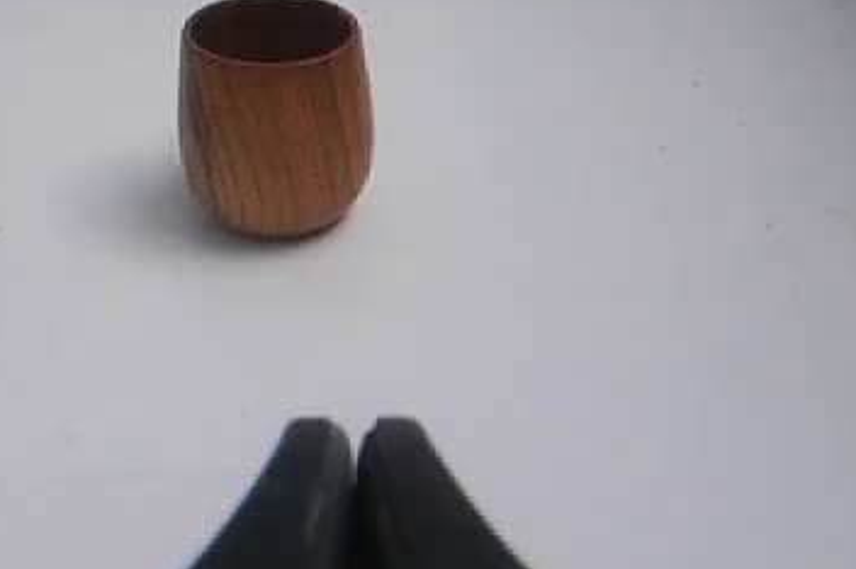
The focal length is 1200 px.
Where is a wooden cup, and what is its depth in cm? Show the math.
Pixel: (276, 86)
Opposite edges: (178, 116), (370, 116)
Apparent size = 370 − 178 = 192 px
True size ≈ 7.3 cm
Depth = focal length × true size ÷ apparent size = 1200 × 7.3 ÷ 192 = 45.6 cm
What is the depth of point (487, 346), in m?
0.42
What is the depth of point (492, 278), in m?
0.45
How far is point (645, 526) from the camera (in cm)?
34.9
